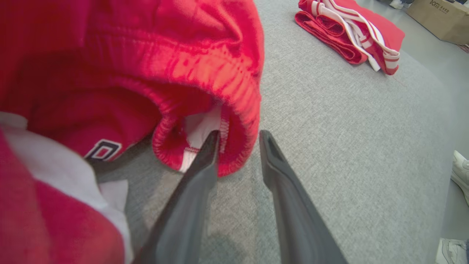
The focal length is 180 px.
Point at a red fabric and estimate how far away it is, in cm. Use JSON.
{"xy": [321, 26], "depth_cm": 25.6}
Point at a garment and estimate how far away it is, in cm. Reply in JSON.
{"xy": [373, 34], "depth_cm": 23.1}
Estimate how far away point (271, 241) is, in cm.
10.2
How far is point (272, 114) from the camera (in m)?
0.152
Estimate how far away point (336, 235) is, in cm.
11.5
